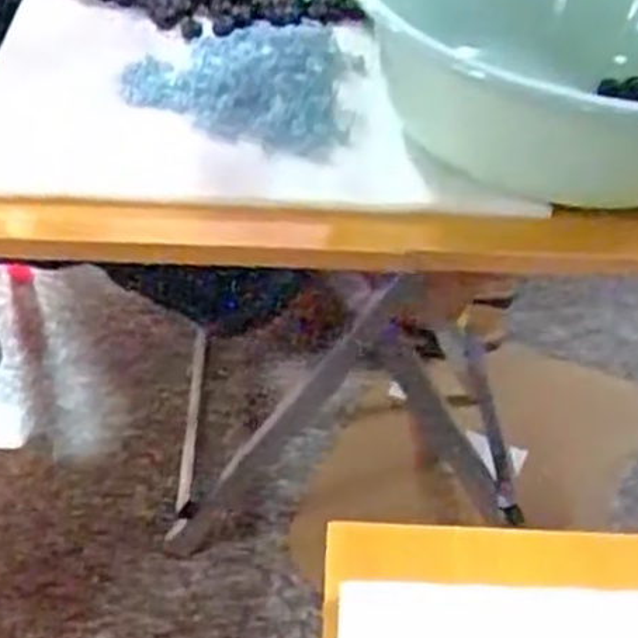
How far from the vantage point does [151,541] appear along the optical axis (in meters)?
1.092

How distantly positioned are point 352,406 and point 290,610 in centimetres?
29.7

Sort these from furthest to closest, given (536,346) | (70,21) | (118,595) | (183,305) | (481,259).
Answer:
1. (536,346)
2. (183,305)
3. (118,595)
4. (70,21)
5. (481,259)

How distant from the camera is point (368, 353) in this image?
124.2 cm

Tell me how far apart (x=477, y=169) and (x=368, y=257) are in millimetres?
117

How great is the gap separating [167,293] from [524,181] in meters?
0.532

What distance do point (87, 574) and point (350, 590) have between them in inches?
28.30

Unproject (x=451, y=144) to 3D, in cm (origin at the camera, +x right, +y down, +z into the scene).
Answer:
(8.7, -11.5, 68.5)

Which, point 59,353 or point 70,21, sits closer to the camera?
point 70,21

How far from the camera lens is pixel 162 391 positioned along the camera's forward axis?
1.272 m

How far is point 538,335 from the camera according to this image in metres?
1.411

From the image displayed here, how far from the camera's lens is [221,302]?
1.138m

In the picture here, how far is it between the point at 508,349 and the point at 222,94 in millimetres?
771

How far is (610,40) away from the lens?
89.0 centimetres

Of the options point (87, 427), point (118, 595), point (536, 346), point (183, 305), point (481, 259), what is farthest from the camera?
point (536, 346)

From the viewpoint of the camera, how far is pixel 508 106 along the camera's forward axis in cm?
63.4

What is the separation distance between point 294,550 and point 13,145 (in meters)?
0.491

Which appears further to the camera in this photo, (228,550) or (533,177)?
(228,550)

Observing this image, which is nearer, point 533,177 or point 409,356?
point 533,177

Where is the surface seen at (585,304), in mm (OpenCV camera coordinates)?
(358, -20, 1385)

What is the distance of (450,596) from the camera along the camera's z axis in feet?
1.381

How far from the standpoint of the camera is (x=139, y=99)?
2.439 feet

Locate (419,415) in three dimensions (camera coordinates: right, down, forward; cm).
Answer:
(12.6, 12.0, 129.1)
